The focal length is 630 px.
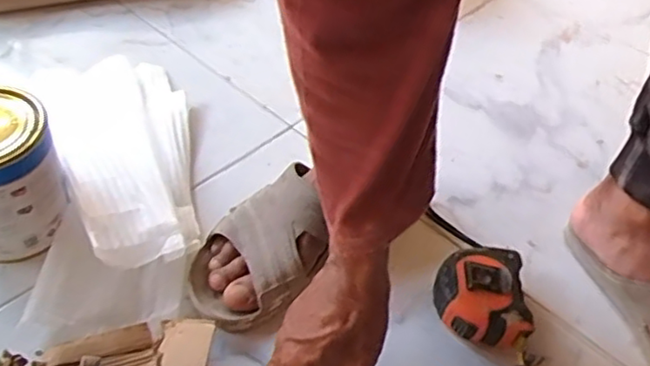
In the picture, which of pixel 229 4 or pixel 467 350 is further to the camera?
pixel 229 4

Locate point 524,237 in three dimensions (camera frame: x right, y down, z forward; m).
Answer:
(0.211, 0.058, 0.682)

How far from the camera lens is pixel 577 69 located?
0.918 meters

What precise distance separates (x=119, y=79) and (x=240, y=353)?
0.395 m

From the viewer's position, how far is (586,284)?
2.124 ft

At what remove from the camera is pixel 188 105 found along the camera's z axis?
0.765 meters

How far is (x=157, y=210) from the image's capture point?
0.598 metres

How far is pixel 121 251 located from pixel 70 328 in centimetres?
7.9

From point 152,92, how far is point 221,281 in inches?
11.69

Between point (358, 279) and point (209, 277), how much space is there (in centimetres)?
19.7

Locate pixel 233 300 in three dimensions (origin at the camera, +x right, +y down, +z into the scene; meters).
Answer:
(-0.083, 0.106, 0.570)

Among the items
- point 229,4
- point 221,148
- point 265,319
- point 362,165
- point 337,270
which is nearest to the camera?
point 362,165

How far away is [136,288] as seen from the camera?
58.4cm

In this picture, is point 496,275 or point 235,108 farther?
point 235,108

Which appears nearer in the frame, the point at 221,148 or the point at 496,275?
the point at 496,275

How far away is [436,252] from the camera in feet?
2.024

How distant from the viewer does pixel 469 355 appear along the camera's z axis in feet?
1.915

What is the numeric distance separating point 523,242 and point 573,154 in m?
0.169

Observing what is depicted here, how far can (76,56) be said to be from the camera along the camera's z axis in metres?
0.818

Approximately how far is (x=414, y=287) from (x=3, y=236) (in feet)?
1.273

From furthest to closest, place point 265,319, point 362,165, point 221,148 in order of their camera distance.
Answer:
1. point 221,148
2. point 265,319
3. point 362,165

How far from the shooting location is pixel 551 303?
0.634 metres

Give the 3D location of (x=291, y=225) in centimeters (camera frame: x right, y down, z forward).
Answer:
(-3.1, 3.9, 58.5)
